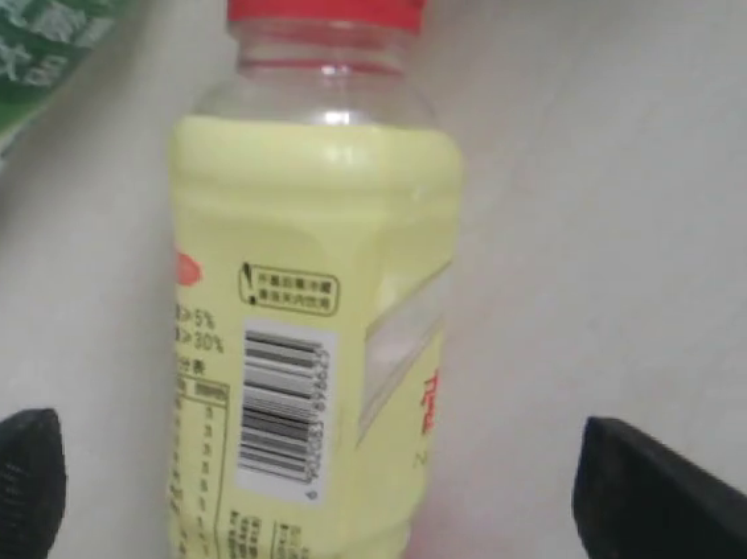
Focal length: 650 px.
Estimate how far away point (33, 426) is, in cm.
10.6
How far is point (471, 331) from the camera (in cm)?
17.5
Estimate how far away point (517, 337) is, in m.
0.173
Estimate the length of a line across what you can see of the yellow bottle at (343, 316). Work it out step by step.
True size ≈ 5.5 cm
Opposite edges: (177, 316), (441, 317)
Apparent size = √((441 − 177)² + (317 − 316)²) = 264 px
